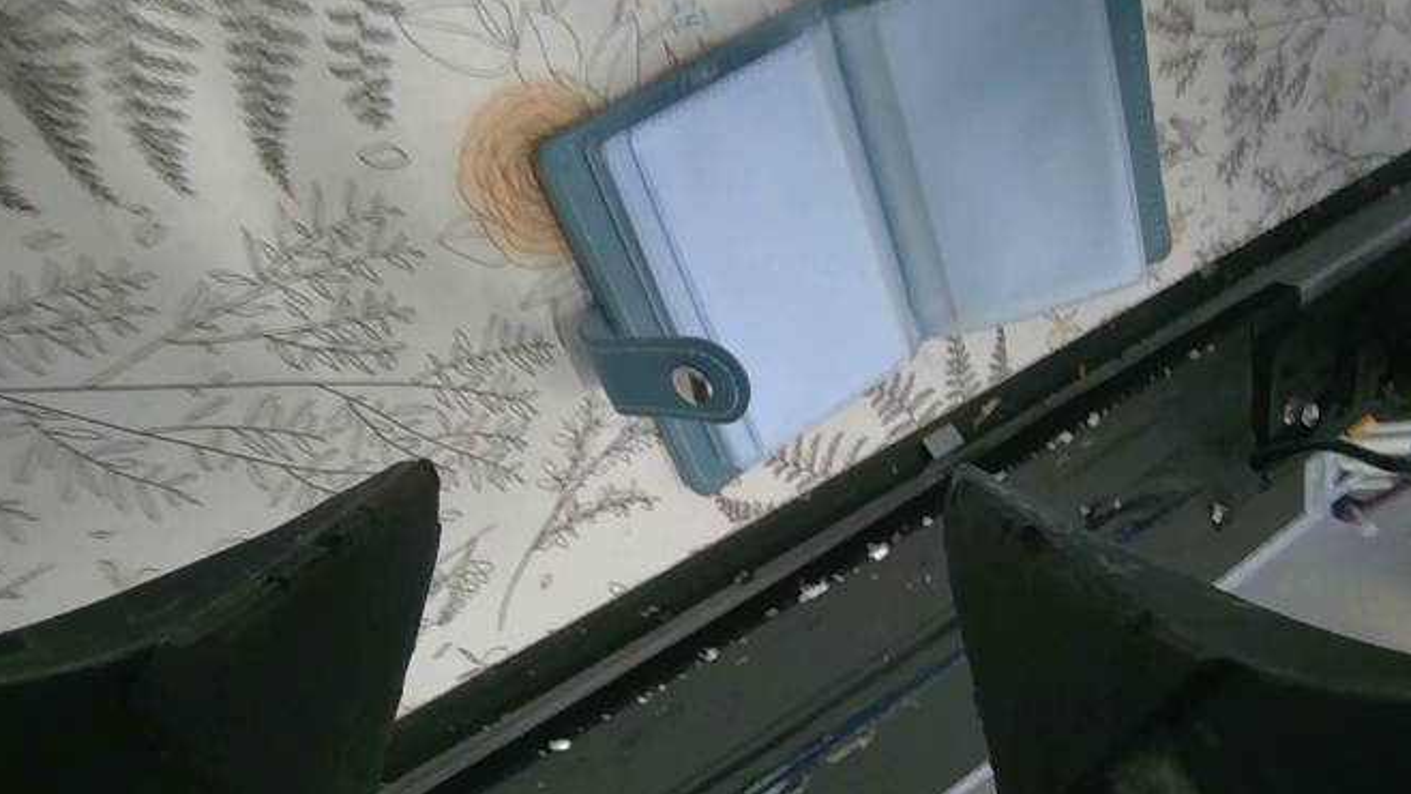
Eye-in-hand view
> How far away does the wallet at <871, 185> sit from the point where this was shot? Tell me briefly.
Somewhere near 9.5 inches.
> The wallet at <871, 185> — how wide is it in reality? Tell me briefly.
About 3.9 inches, judging by the image.
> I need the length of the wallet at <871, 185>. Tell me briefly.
6.2 inches or so.
